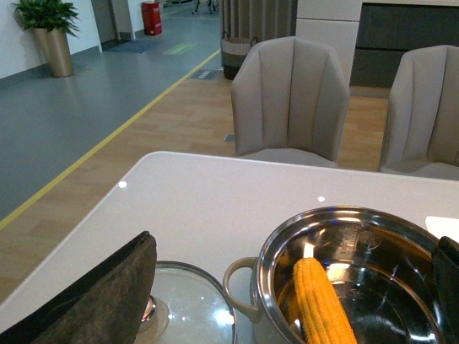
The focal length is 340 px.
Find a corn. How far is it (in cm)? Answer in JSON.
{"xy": [326, 327], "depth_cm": 33.2}
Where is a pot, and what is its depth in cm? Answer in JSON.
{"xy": [374, 254], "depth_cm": 44.2}
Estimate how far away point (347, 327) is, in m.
0.337
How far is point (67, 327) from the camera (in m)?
0.063
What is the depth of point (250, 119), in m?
1.435
